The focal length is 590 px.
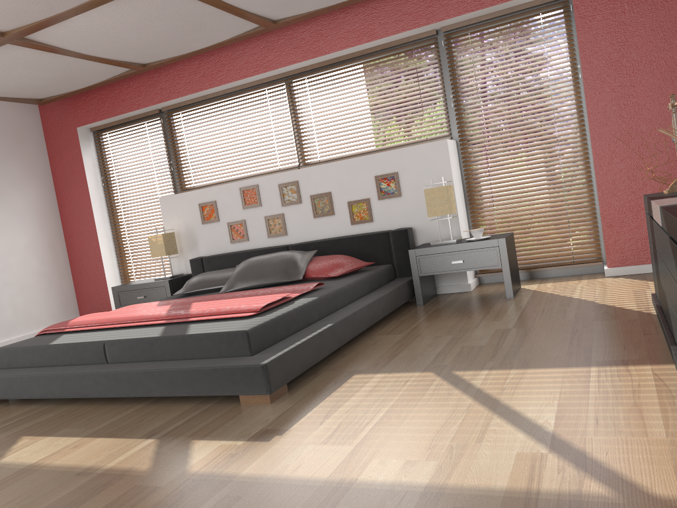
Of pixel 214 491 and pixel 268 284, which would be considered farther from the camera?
pixel 268 284

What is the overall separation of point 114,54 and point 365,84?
6.87ft

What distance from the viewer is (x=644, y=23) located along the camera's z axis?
3975 millimetres

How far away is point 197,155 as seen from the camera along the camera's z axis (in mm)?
5910

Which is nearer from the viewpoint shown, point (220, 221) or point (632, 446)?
point (632, 446)

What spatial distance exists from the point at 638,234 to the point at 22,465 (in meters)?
3.97

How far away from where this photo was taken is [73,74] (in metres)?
5.13

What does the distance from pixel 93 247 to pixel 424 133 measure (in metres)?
3.78

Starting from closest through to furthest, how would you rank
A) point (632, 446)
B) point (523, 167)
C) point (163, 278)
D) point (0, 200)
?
1. point (632, 446)
2. point (523, 167)
3. point (163, 278)
4. point (0, 200)

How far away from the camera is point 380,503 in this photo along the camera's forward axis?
1.58 m

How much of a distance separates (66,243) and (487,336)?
5.11m

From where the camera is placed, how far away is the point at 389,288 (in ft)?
13.8

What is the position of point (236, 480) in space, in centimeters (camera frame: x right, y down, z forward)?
(-32, 72, 186)

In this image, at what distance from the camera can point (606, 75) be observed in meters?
4.11

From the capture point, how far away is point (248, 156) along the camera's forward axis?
5604 millimetres

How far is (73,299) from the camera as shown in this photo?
6517 millimetres

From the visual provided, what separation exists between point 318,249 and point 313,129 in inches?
45.4

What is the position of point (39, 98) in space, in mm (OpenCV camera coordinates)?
(-3027, -1572, 5946)

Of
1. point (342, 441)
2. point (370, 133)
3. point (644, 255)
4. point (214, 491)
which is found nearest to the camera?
point (214, 491)

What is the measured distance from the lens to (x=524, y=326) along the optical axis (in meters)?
3.22

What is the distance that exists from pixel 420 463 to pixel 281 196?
367 cm

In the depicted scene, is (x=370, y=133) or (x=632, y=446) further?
(x=370, y=133)

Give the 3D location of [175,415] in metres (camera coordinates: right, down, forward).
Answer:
(-0.74, 0.73, 2.65)
